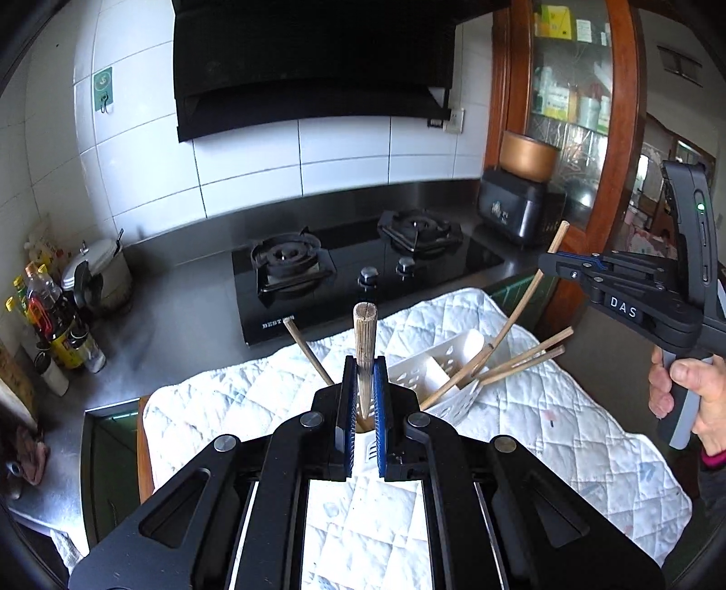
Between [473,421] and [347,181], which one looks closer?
[473,421]

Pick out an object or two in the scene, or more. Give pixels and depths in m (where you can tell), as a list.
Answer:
- white quilted cloth [566, 435]: 0.326 m
- wooden cabinet [585, 91]
- white slotted caddy [448, 371]

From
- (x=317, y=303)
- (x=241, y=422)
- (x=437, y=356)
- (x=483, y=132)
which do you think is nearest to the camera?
(x=437, y=356)

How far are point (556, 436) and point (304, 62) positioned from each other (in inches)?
39.26

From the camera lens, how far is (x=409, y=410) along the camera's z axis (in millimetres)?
84

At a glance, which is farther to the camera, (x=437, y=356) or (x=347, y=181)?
(x=347, y=181)

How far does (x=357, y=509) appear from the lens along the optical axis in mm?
273

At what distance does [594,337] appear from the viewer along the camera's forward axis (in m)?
1.326

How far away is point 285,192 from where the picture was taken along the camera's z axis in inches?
33.41

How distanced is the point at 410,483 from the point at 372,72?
0.967 meters

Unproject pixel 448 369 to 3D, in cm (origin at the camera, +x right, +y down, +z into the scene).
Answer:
(10.9, 10.0, 35.0)

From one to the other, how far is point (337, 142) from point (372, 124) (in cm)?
14.1

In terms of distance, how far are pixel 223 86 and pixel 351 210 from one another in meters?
0.611

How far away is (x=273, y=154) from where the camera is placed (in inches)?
29.82

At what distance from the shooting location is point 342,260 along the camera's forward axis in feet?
2.520

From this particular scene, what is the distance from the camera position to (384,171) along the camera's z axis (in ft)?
3.166

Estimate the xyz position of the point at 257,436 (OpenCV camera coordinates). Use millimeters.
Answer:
(-159, 209, 349)

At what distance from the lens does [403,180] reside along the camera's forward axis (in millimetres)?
1020
